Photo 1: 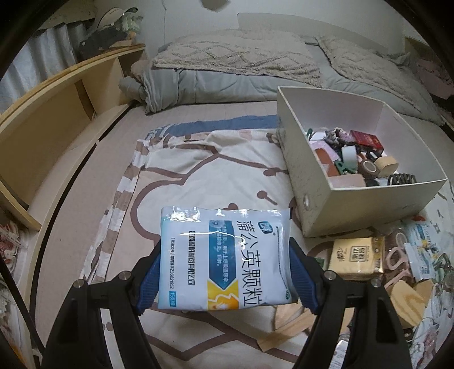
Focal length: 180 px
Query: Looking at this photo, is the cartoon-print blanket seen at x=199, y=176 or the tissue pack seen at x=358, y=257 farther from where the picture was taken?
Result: cartoon-print blanket
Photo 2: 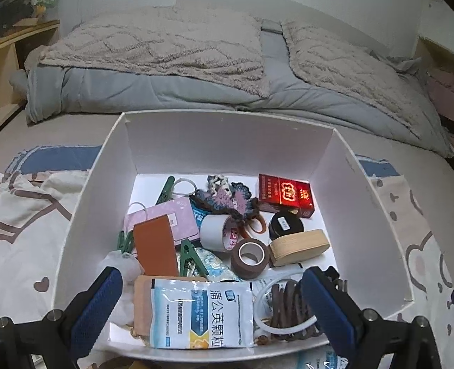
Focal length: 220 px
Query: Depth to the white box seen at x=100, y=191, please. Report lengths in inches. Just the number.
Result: 7.7
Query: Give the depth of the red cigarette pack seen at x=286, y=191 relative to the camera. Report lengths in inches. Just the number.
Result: 12.6
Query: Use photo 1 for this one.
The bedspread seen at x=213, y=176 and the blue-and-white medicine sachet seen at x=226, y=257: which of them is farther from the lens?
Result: bedspread
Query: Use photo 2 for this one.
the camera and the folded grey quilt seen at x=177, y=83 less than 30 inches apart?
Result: Yes
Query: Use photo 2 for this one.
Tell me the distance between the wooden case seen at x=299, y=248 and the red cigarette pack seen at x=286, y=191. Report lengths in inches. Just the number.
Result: 4.1
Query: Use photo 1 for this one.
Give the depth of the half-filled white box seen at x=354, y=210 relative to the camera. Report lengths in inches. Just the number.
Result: 6.4
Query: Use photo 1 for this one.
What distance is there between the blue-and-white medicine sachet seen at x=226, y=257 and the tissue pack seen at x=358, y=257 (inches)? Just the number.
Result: 6.8
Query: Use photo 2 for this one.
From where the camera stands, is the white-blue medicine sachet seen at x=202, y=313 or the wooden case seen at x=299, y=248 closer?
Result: white-blue medicine sachet
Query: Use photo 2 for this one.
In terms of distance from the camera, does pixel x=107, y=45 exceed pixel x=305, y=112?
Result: No
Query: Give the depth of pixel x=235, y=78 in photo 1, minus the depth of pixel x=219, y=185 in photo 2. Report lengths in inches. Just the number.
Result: 9.5
